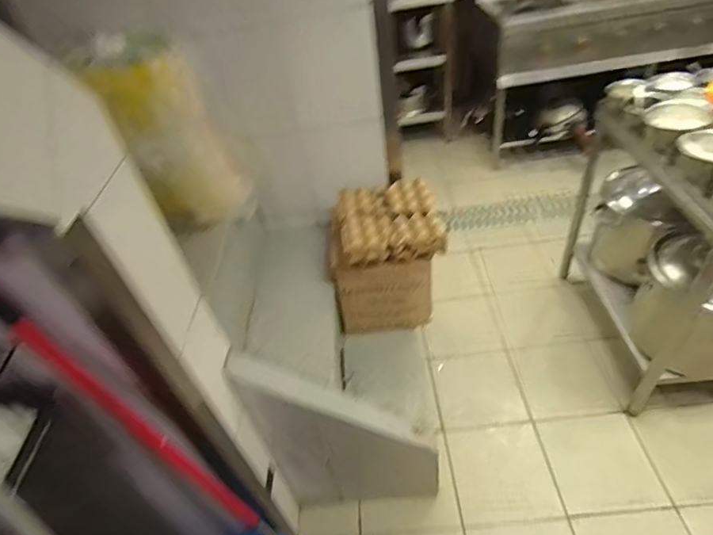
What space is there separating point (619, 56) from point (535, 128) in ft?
1.638

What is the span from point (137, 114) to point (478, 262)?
5.117 ft

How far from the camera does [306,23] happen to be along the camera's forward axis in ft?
3.997

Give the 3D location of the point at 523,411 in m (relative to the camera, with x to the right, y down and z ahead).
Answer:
(0.575, 0.498, 1.543)

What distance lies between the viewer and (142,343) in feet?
2.795

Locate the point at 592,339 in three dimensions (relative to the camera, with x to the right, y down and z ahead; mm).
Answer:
(913, 280, 1742)

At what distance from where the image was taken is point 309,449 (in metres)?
1.297

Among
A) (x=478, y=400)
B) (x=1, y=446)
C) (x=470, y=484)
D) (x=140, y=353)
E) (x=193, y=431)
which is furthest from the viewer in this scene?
(x=478, y=400)

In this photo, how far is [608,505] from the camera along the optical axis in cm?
130.3

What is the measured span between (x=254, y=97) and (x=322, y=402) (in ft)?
2.699

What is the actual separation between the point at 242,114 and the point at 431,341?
111.1 cm

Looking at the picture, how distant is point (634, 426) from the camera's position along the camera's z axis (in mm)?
1449

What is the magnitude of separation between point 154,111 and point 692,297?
1400mm

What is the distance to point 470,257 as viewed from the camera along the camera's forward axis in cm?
211.9

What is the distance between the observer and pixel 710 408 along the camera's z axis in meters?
1.464

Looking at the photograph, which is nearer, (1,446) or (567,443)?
(1,446)

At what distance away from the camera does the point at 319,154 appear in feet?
4.695

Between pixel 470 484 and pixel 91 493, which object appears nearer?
pixel 91 493

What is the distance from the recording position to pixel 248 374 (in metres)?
0.971

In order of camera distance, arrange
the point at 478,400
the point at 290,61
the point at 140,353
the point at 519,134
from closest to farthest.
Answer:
the point at 140,353
the point at 290,61
the point at 478,400
the point at 519,134

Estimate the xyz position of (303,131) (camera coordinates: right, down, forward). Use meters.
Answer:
(-0.164, -0.412, 1.367)

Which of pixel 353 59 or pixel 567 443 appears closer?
pixel 353 59

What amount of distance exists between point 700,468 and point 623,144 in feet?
3.277
